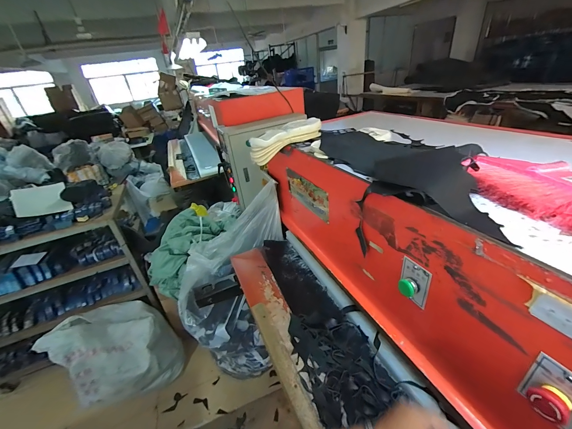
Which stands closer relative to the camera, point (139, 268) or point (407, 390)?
point (407, 390)

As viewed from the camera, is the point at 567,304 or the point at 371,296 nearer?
the point at 567,304

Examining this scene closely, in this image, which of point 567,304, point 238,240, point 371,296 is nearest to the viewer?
point 567,304

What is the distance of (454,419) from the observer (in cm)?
46.8

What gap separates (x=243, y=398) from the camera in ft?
4.55

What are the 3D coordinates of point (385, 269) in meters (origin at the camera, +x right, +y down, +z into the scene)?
(0.237, 0.130, 0.602)

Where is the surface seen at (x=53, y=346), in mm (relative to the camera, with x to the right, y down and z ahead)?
(-1115, 630, 1206)

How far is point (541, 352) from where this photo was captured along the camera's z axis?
0.31m

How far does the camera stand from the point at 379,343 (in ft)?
1.98

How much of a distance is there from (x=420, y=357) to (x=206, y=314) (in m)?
0.76

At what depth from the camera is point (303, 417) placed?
472mm

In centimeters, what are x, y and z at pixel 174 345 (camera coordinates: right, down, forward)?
(-67.2, 78.8, 151.2)

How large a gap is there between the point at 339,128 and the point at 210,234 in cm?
92.0

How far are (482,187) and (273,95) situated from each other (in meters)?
1.37

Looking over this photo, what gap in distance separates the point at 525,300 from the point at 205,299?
2.661ft

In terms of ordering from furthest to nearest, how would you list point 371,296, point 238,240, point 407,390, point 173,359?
point 173,359 > point 238,240 > point 371,296 > point 407,390

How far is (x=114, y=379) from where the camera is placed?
1.27 m

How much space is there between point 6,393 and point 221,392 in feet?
3.73

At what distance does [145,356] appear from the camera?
4.341ft

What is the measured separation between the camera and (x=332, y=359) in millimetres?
604

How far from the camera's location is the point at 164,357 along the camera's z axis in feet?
4.68

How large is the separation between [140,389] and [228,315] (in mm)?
847

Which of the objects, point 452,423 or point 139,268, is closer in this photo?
point 452,423
